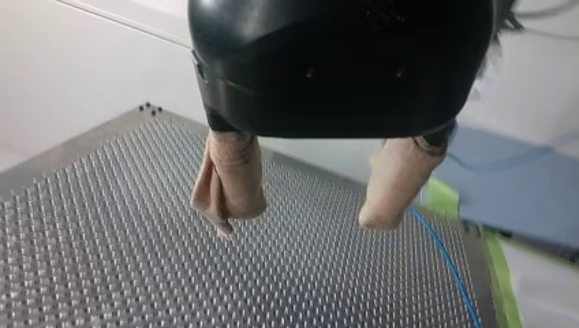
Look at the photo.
> Checking: how far is point (172, 119) from my camera right now (centimetres)? A rough figure will do.
95
> From the camera's point of view, which is nearer: point (298, 257) or point (112, 96)?
point (298, 257)
> Quick one: point (208, 275) or point (23, 34), which is farther out from the camera?
point (23, 34)
> Let me know the depth of point (67, 189). Answer in centimetres. A rough figure will do.
64
> How far off is point (238, 256) from whoever took this picture (centimetres)? A rough figure will do.
62
